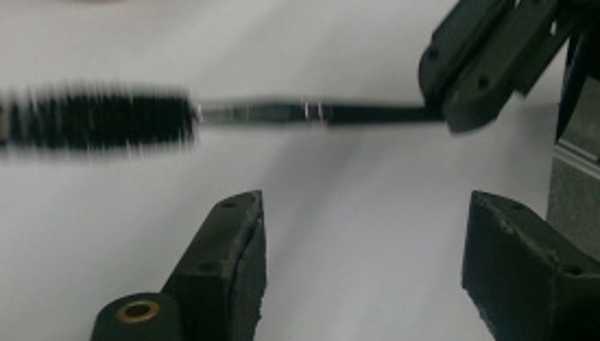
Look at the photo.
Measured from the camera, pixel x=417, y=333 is 202 mm away.
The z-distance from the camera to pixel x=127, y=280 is 191 mm.
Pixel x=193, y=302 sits 73 mm from the camera.
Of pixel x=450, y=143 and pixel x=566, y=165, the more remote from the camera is pixel x=566, y=165.
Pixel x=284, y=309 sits 197 mm from the camera.
